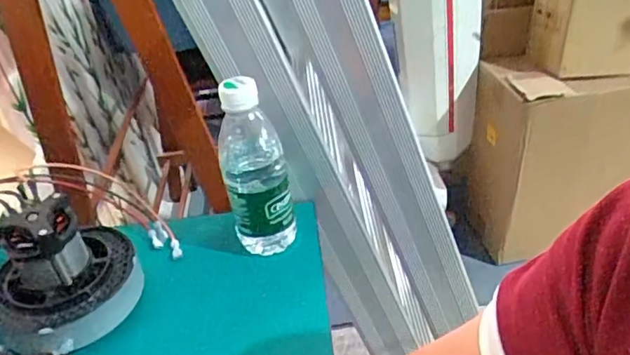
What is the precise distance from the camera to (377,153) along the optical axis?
2.098ft

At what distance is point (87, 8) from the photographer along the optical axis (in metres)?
1.42

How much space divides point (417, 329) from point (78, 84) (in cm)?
115.7

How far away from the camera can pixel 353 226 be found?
2.217 feet

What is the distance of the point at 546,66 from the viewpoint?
4.165 feet

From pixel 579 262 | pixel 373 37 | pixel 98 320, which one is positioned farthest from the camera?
pixel 373 37

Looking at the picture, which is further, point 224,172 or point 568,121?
point 568,121

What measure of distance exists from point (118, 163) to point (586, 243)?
1.61m

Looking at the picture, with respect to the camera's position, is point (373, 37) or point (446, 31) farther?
point (446, 31)

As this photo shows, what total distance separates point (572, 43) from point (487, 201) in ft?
1.54

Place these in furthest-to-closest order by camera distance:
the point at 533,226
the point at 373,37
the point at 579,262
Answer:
1. the point at 533,226
2. the point at 373,37
3. the point at 579,262

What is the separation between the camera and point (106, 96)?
64.50 inches

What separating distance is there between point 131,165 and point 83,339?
4.633ft

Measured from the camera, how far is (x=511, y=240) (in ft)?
4.84

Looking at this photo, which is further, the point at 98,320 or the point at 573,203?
the point at 573,203

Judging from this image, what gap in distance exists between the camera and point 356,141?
24.08 inches

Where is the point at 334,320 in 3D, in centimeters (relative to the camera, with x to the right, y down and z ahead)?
(5.1, 37.7, 142.1)

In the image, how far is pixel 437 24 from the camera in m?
1.34

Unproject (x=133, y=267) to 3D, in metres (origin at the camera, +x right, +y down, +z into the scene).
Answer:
(-0.165, 0.082, 0.489)

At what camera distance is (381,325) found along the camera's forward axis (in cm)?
74.1

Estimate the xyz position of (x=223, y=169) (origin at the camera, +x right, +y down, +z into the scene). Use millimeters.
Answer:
(-87, -8, 509)

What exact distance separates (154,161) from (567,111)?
1293 millimetres

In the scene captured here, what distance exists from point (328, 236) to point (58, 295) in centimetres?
31.6
